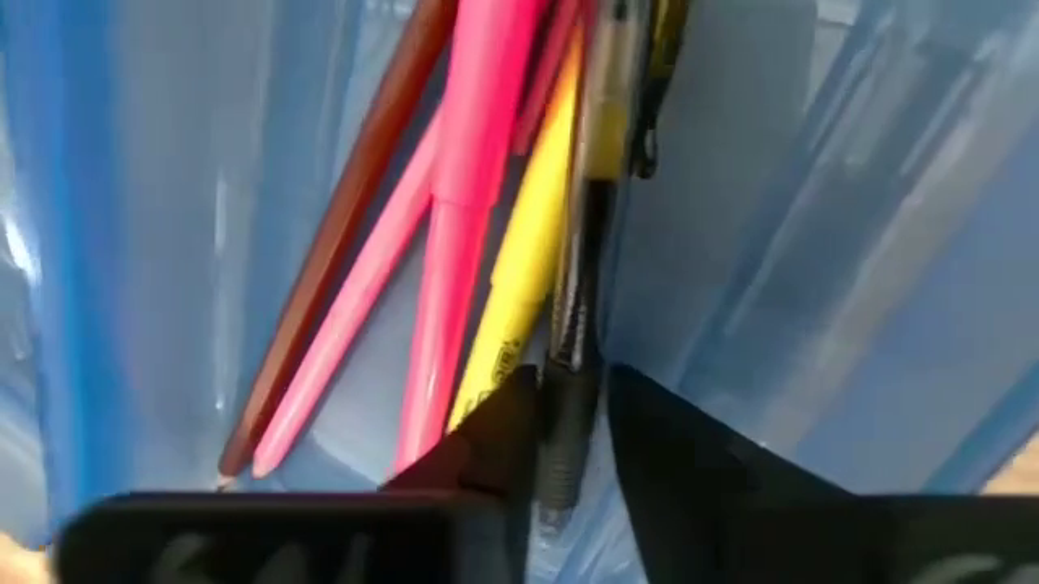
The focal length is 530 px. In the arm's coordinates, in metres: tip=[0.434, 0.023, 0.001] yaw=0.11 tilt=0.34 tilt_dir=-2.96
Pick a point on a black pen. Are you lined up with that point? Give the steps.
Black pen: at (572, 347)
Going straight down, the gripper lands at: (572, 383)
Offset right in the picture ≈ 0.003 m
Offset up in the picture ≈ 0.015 m
Picture right, in the arm's axes = (cos(yaw), sin(yaw)) = (cos(0.11), sin(0.11)) = (0.994, 0.110)
Picture up, in the arm's axes = (-sin(yaw), cos(yaw)) = (-0.110, 0.994)
Move = offset right * picture right + offset up * picture up = 0.003 * (0.994, 0.110) + 0.015 * (-0.110, 0.994) = (0.001, 0.015) m
Goal = tip + move = (0.434, 0.023) + (0.001, 0.015) = (0.435, 0.038) m
Distance to move = sqrt(0.001^2 + 0.015^2) = 0.015 m
Lined up (within 0.02 m)? 0.015 < 0.02, so yes
